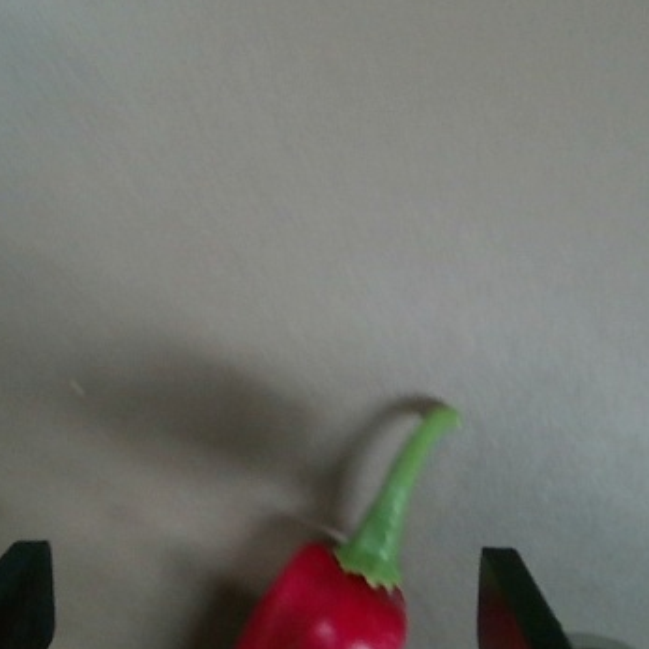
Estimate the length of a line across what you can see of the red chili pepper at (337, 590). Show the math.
Actual span ≈ 3.5 cm
Opposite edges: (289, 565), (405, 626)
Span in the image = sqrt((405 - 289)^2 + (626 - 565)^2) = 131 px
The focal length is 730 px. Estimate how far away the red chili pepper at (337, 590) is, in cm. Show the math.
Distance = focal length * actual span / span in the image = 730 * 3.5 / 131 = 19.5 cm
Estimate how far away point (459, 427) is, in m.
0.205
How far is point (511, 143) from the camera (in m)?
0.198
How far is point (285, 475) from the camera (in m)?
0.198
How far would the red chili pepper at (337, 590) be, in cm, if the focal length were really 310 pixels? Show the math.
Distance = focal length * actual span / span in the image = 310 * 3.5 / 131 = 8.3 cm
